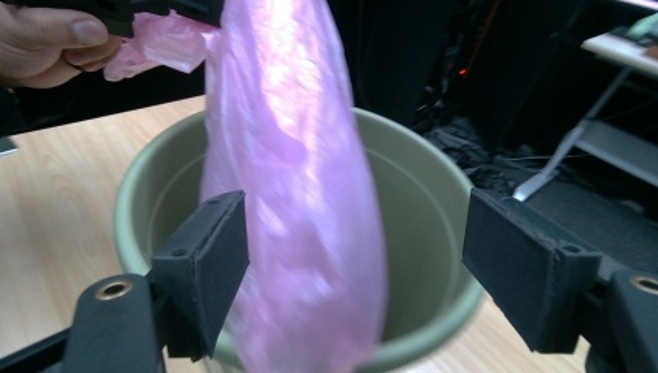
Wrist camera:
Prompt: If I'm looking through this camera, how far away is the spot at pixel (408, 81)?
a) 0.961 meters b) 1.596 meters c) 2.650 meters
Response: b

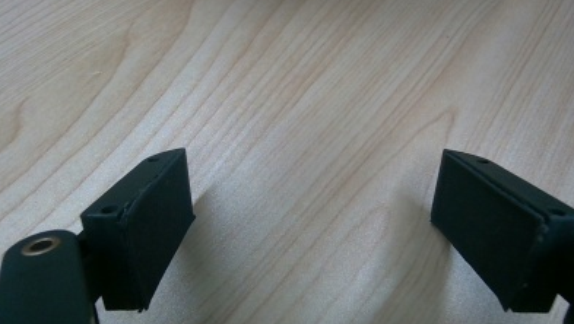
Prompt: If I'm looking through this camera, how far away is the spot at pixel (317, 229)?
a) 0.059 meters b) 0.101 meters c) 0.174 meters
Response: b

